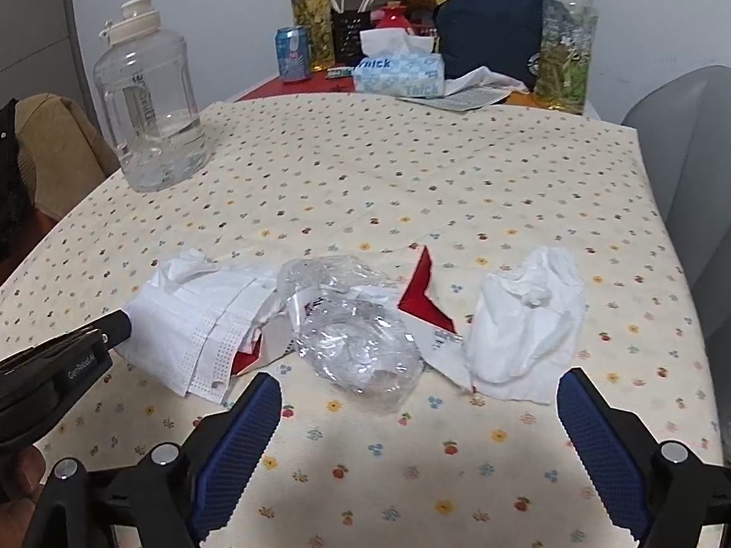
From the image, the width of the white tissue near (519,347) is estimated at 65 mm.
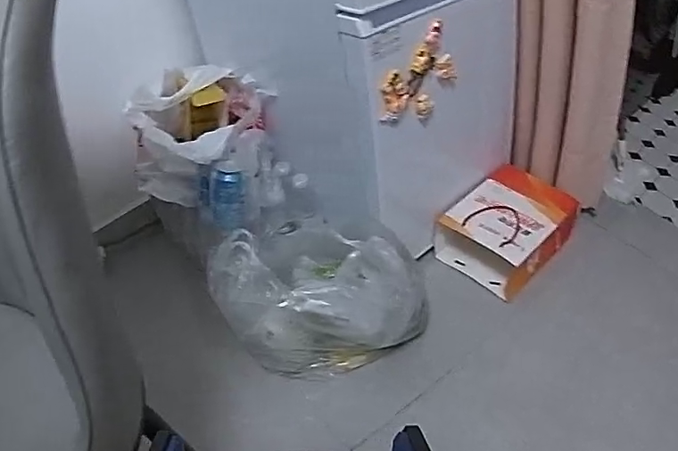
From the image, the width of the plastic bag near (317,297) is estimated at 349 mm.
